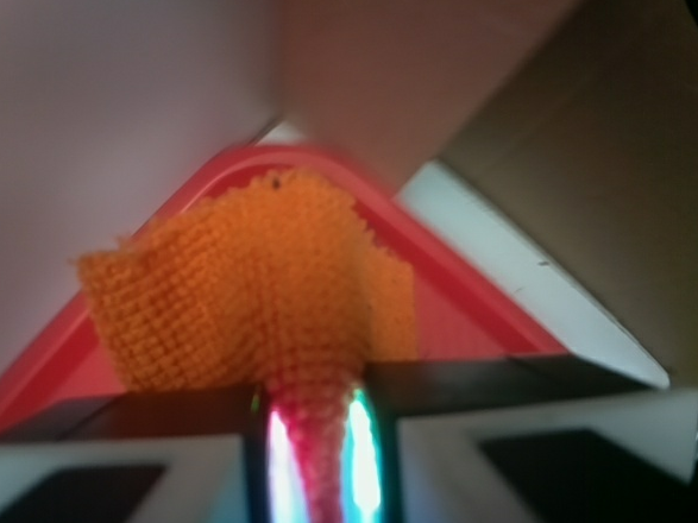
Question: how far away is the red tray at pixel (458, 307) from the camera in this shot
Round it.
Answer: 22cm

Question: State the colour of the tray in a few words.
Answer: Bright red

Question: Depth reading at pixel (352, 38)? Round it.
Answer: 14cm

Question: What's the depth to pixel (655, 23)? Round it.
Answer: 11cm

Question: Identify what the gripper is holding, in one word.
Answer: Cloth

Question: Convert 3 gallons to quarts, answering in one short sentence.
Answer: Three gallons is 12 quarts.

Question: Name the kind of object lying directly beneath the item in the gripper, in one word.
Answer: Tray

